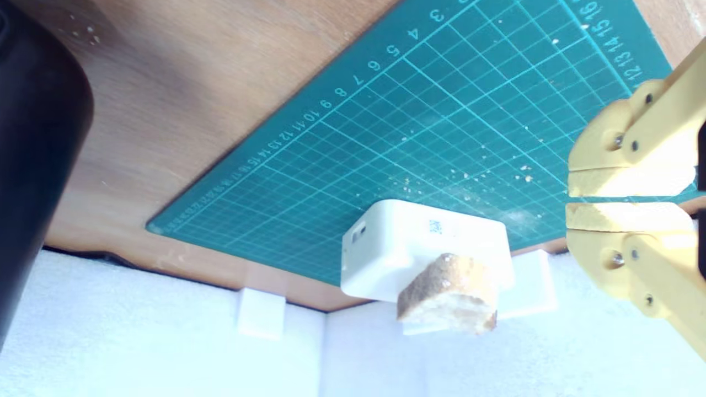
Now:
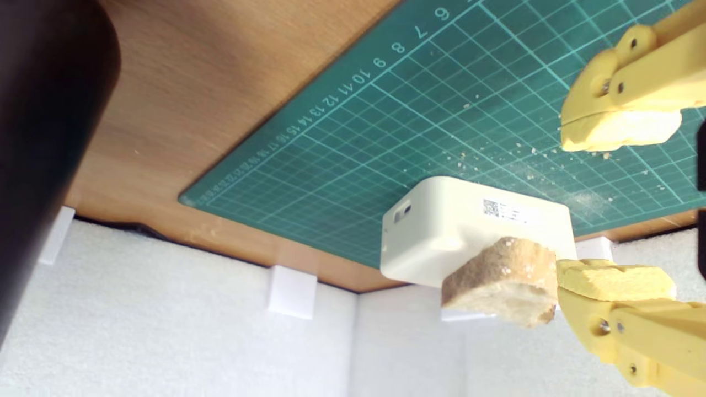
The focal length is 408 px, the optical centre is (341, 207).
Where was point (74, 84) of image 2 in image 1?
[54, 131]
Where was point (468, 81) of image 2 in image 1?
[402, 119]
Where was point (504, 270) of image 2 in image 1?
[444, 283]
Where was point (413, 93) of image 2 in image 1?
[358, 129]
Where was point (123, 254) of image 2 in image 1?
[90, 282]
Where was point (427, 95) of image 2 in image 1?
[370, 130]
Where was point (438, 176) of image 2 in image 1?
[388, 199]
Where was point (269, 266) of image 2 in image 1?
[237, 289]
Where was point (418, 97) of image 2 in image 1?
[363, 132]
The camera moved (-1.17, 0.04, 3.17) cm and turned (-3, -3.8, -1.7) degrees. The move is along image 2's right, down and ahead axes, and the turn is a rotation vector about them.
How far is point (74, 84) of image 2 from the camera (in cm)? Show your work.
Match in image 1: (54, 131)
Lens distortion: small
Without the rotation = (54, 131) rotated by (3, 3.8, 1.7) degrees = (92, 105)
Shift in y = 105 - 84 = 21 px
Pixels from centre = 105 - 207 = -102 px
Depth = (focal length * move down - pixels from centre * move ahead) / shift = (408 * 0.04 - (-102) * 3.17) / 21 = (16.32 - (-323.34)) / 21 = 339.66 / 21 = 16.2 cm
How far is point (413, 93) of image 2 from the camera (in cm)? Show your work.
Match in image 1: (358, 129)
Lens distortion: small
Without the rotation = (358, 129) rotated by (3, 3.8, 1.7) degrees = (388, 107)
Shift in x = 388 - 413 = -25 px
Pixels from centre = 388 - 341 = 47 px
Depth = (focal length * move right - pixels from centre * move ahead) / shift = (408 * (-1.17) - 47 * 3.17) / (-25) = (-477.36 - 148.99) / (-25) = -626.35 / (-25) = 25.1 cm
